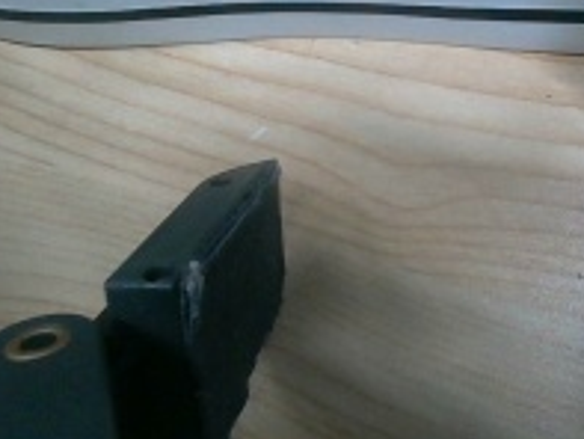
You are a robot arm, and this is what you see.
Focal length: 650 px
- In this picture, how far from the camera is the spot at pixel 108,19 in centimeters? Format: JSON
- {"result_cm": 13.0}
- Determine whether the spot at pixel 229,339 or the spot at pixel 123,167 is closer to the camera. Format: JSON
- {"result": "spot at pixel 229,339"}
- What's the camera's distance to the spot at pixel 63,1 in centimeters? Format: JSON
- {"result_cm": 12.5}
